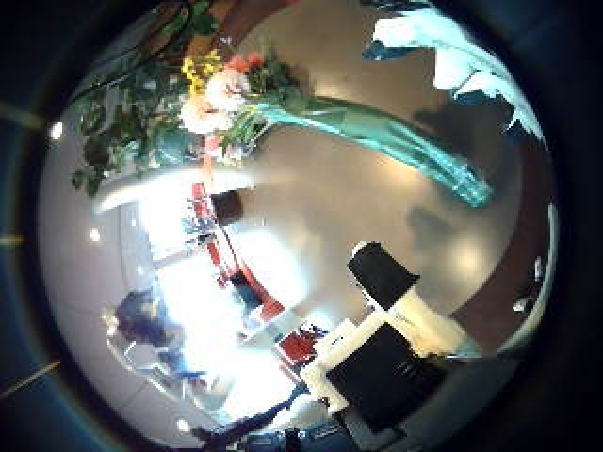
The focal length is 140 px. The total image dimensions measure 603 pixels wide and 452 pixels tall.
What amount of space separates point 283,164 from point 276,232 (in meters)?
0.16

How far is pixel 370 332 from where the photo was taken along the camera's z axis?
0.13 meters

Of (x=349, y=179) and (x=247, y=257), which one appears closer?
(x=349, y=179)

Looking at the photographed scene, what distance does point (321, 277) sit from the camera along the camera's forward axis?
0.27 meters

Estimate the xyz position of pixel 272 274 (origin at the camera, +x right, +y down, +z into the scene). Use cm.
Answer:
(-7.8, 16.5, 43.4)

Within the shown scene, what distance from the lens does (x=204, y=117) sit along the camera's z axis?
0.16m

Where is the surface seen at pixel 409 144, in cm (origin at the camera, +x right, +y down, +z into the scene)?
(9.2, -6.4, 8.6)

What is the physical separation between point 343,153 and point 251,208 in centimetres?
30.6

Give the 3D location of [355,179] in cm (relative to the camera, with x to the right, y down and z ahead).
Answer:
(7.4, -5.4, 16.9)

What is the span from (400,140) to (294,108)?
0.387 ft

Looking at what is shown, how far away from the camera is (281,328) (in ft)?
1.52

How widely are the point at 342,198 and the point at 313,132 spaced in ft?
0.35

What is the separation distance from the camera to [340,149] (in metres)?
0.17

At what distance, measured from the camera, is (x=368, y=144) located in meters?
0.12

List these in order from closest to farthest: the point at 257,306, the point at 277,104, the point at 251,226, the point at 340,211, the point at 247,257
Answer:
the point at 277,104
the point at 340,211
the point at 251,226
the point at 247,257
the point at 257,306

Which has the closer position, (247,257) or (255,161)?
(255,161)

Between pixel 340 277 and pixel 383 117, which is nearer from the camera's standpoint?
pixel 383 117

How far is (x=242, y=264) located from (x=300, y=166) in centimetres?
114.5

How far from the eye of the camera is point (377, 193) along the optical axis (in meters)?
0.15

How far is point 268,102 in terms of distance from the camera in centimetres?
14.8

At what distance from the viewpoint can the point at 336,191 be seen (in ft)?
0.64

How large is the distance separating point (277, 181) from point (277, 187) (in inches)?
0.46

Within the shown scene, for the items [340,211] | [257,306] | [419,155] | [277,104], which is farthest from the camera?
[257,306]
